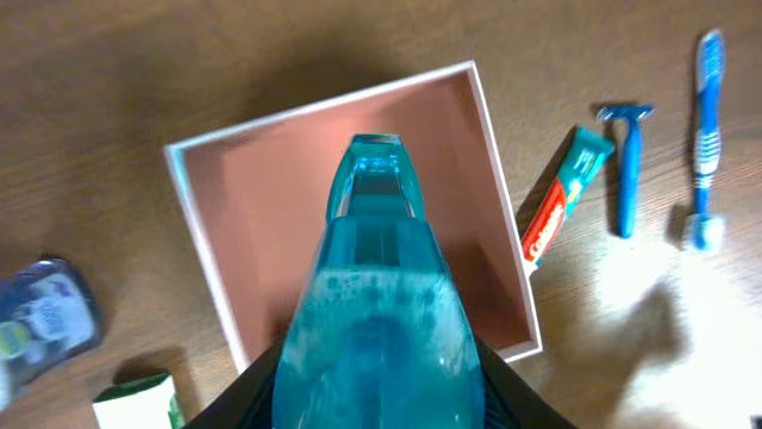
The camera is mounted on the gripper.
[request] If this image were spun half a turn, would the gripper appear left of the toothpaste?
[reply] no
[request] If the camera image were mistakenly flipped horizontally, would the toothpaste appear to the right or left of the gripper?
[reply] left
